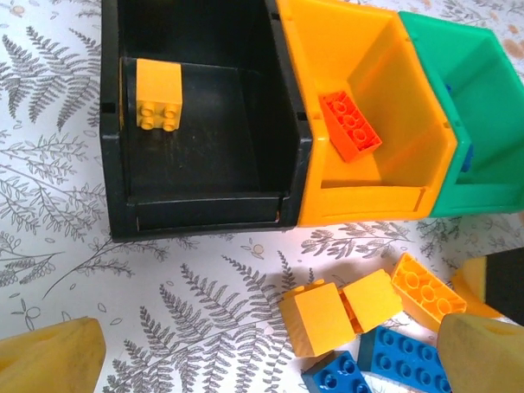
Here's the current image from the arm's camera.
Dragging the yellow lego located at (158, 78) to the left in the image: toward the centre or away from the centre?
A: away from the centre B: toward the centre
A
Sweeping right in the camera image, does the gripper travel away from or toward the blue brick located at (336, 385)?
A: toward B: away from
A
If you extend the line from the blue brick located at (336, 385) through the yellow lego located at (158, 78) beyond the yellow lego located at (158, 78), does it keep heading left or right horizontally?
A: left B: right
A
